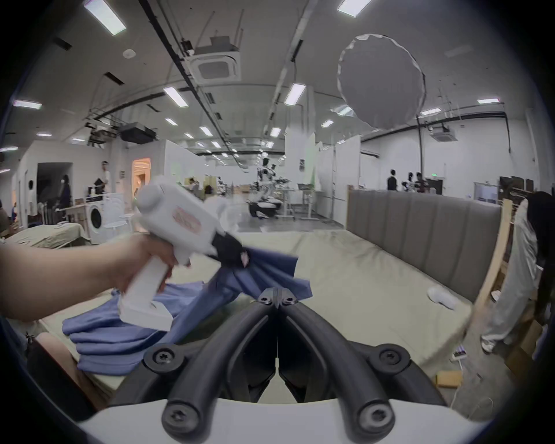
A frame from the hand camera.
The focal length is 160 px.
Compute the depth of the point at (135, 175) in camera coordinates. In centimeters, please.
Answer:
580.4
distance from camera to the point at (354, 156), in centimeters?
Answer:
261.4
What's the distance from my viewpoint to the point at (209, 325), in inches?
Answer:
13.6
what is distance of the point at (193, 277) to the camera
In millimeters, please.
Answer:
563
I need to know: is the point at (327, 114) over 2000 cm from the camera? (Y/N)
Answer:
N
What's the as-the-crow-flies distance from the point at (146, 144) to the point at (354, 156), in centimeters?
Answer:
846.4
